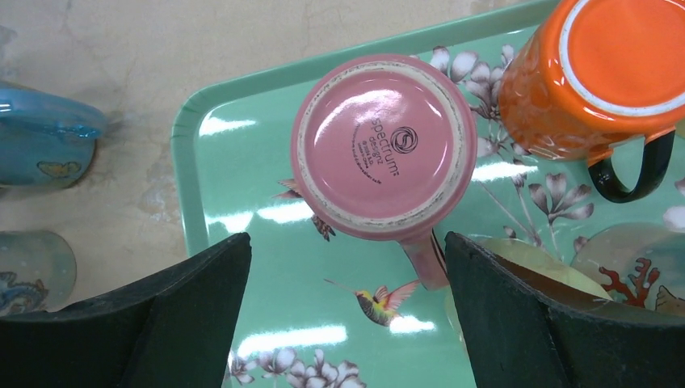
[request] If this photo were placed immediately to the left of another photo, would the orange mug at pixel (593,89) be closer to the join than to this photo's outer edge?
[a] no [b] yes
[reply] b
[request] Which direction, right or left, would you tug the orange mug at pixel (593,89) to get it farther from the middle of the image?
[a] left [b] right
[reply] b
